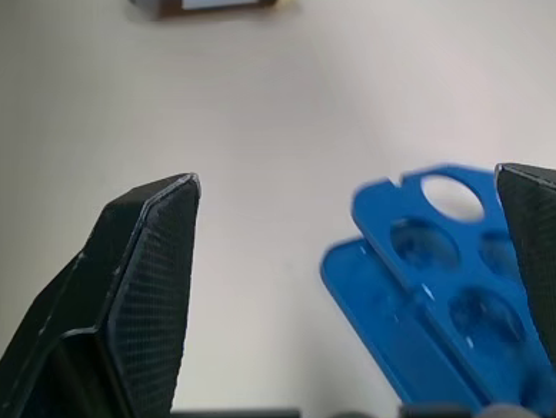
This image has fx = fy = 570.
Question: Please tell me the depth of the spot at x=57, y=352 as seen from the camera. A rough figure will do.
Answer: 0.06 m

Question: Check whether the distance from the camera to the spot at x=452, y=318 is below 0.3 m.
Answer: Yes

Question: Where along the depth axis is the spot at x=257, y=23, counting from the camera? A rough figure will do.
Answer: 0.36 m

